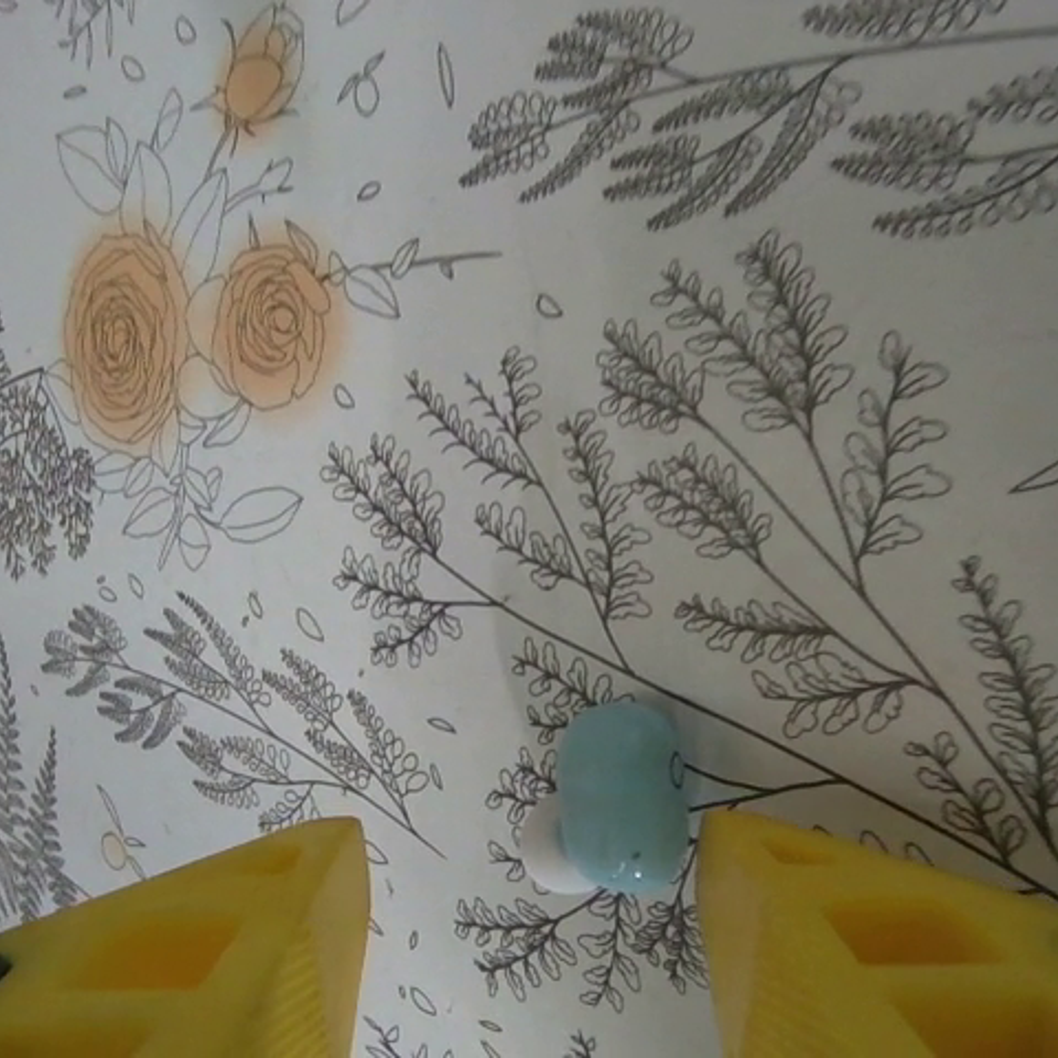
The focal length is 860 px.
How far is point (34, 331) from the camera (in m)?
0.178
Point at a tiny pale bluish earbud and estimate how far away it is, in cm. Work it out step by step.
Pixel: (611, 832)
Endpoints: (605, 706), (605, 887)
Size in pixels = 887 − 706 = 181 px
Physical size ≈ 2.0 cm
Distance from the camera = focal length × physical size ÷ size in pixels = 860 × 2.0 ÷ 181 = 9.5 cm
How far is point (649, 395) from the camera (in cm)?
10.3
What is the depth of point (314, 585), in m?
0.137
